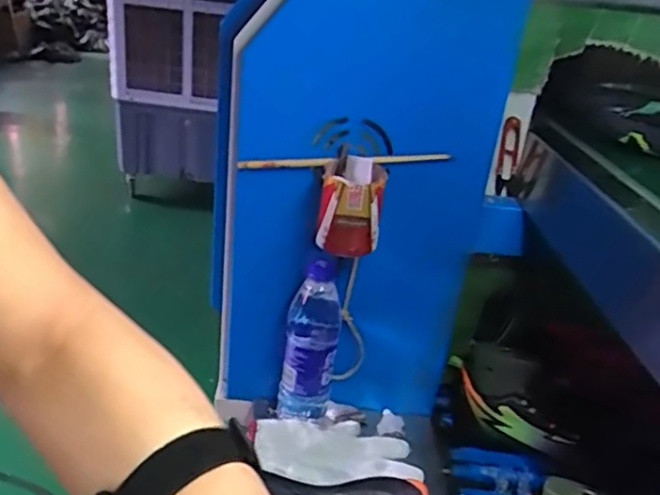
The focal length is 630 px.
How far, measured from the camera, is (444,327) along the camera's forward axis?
2.666 ft

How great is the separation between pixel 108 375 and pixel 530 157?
0.541 meters

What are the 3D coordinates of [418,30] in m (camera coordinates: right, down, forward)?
(0.110, -0.270, 0.802)

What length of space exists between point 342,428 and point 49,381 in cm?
52.9

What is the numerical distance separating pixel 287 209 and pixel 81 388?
46.7 centimetres

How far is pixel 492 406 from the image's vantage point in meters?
0.827

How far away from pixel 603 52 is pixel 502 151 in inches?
5.60

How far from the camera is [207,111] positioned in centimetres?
286.8

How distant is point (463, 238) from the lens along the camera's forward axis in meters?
0.751

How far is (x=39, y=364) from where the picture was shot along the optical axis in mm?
298

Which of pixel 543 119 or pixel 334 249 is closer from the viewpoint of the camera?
pixel 334 249

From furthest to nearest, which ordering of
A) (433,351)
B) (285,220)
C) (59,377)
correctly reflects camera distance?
(433,351), (285,220), (59,377)

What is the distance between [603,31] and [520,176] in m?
0.168

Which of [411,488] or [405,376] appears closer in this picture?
[411,488]

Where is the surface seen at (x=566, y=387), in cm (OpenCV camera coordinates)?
(28.8, 17.1, 78.1)

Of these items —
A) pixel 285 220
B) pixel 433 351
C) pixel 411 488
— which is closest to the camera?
pixel 411 488

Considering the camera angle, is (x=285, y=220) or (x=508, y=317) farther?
(x=508, y=317)

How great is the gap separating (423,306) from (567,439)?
0.776ft

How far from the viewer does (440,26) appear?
0.771 metres

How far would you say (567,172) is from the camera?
633 mm

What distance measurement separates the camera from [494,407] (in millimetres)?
826

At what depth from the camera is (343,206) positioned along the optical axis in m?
0.642

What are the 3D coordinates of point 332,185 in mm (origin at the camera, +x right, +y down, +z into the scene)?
(2, -62, 641)
